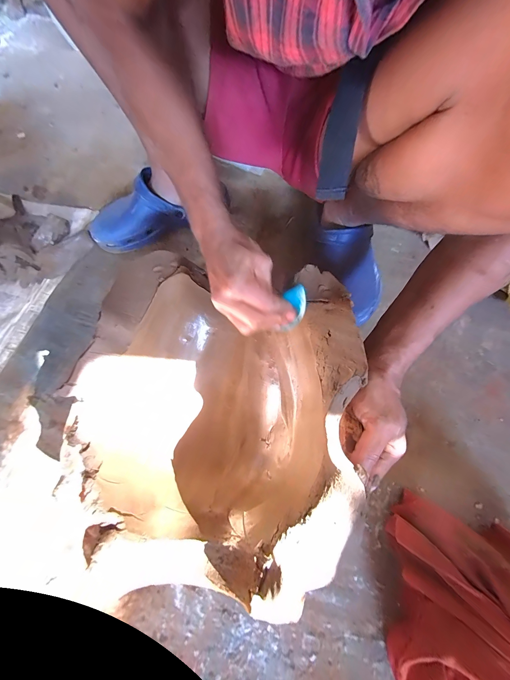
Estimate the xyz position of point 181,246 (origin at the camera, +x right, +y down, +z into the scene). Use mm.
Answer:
(-153, -193, 536)

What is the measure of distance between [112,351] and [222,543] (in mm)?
231

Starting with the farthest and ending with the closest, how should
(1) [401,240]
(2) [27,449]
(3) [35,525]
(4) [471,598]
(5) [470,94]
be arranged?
(1) [401,240], (2) [27,449], (3) [35,525], (4) [471,598], (5) [470,94]

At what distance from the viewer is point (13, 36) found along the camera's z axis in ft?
2.999

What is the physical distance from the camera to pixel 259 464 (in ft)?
1.110

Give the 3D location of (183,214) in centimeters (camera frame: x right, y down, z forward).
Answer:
(-13.8, -24.3, 50.4)

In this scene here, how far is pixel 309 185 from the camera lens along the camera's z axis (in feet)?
1.329

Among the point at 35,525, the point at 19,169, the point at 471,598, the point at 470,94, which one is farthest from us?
the point at 19,169

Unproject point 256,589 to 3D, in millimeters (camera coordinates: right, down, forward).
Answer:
(1, 201, 209)

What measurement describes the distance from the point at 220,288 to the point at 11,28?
1.487 meters

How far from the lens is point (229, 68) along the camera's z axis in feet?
1.106

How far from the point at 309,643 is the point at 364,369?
0.337 meters

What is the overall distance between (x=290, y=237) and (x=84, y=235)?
0.419 m

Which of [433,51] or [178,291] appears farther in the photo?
[178,291]

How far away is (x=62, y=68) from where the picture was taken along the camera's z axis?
807 millimetres

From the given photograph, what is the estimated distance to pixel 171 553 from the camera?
0.820 ft

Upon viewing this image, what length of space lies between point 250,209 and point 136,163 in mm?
321

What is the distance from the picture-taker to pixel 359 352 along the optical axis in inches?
10.03

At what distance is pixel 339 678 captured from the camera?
29.2 cm

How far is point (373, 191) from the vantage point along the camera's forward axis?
0.225 meters

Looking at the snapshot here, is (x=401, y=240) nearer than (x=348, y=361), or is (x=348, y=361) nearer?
(x=348, y=361)

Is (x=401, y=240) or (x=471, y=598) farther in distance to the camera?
(x=401, y=240)

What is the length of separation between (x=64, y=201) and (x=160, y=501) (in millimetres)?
685
